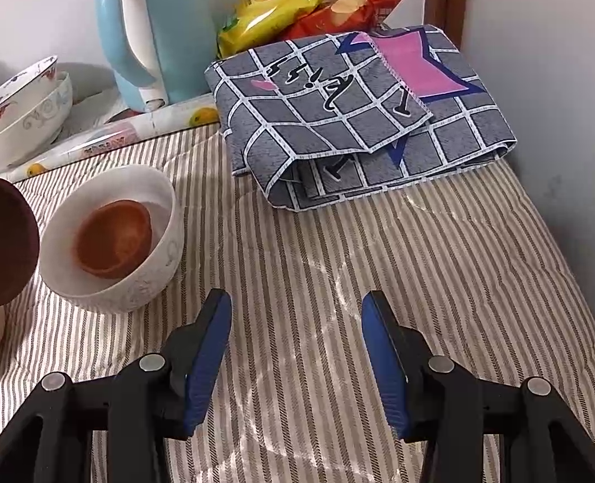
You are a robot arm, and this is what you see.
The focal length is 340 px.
**Question:** Looking at this photo, what's the depth of the spot at pixel (x=121, y=185)?
**Answer:** ~257 mm.

**Question:** Does the gap between the lens and the spot at pixel (x=281, y=440) exceed 390 mm? True or false?
**Answer:** False.

**Question:** Could you figure out which of the spot at pixel (x=529, y=88) and the spot at pixel (x=167, y=416) is farther away?
**Answer:** The spot at pixel (x=529, y=88).

**Question:** how far away is the spot at pixel (x=358, y=477) from the camera in this shot
**Answer:** ~169 mm.

**Question:** How far is the spot at pixel (x=401, y=153) from me, looking through this camera?
**Answer:** ~290 mm.

**Question:** is the spot at pixel (x=296, y=186) further away than 200 mm from cam
True or false?
**Answer:** True.

**Question:** what is distance between the spot at pixel (x=121, y=185) and the spot at pixel (x=529, y=88)
**Answer:** ~487 mm.

